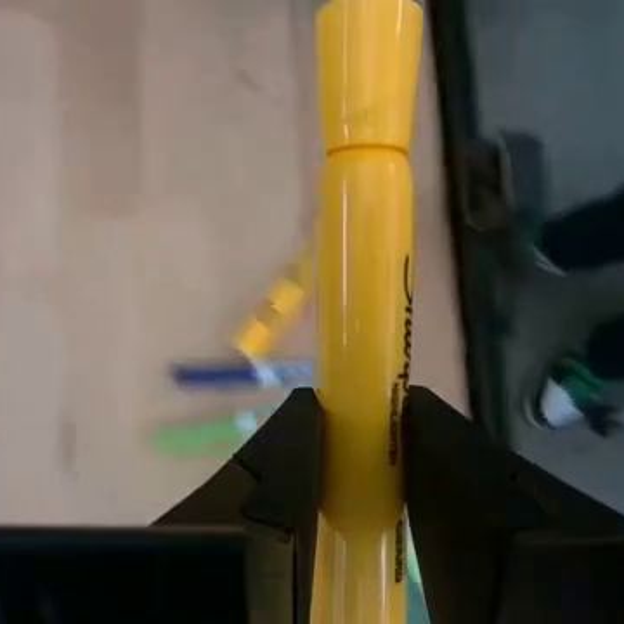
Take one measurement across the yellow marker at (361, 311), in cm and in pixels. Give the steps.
Physical span ≈ 1.5 cm
Edges: (319, 311), (411, 312)
Span in pixels = sqrt((411 - 319)^2 + (312 - 311)^2) = 92 px
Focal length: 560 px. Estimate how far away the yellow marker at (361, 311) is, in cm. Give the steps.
Depth = focal length * physical span / span in pixels = 560 * 1.5 / 92 = 9.1 cm
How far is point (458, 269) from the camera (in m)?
0.362
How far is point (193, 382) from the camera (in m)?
0.315
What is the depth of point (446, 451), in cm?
7.7
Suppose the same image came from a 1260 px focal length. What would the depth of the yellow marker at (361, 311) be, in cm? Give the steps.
Depth = focal length * physical span / span in pixels = 1260 * 1.5 / 92 = 20.5 cm
